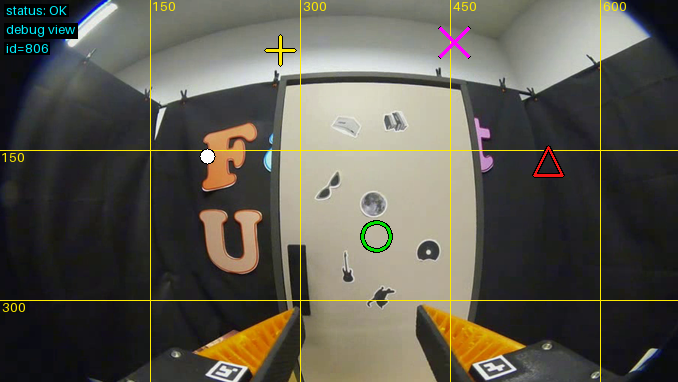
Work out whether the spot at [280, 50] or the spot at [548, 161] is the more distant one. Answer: the spot at [280, 50]
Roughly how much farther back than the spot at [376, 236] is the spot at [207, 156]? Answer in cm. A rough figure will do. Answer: around 53cm
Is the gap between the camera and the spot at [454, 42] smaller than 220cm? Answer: yep
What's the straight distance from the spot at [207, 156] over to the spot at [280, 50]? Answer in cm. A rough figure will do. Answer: around 75cm
